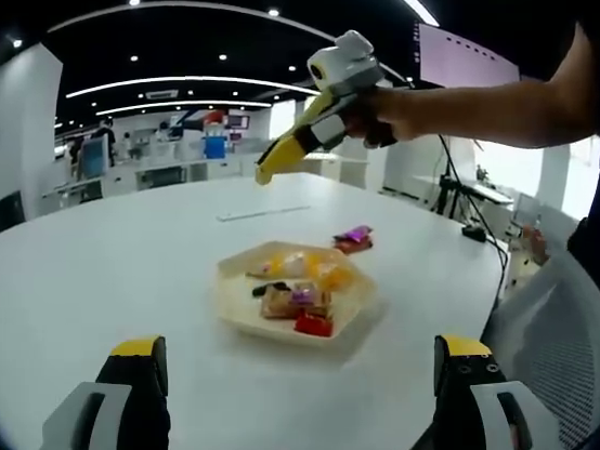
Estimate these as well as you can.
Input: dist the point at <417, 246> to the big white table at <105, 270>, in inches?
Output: They're about 26.2 inches apart.
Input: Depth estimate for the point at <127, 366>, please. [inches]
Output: 2.4 inches, roughly.
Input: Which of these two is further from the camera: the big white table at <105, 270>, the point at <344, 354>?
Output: My answer is the big white table at <105, 270>.
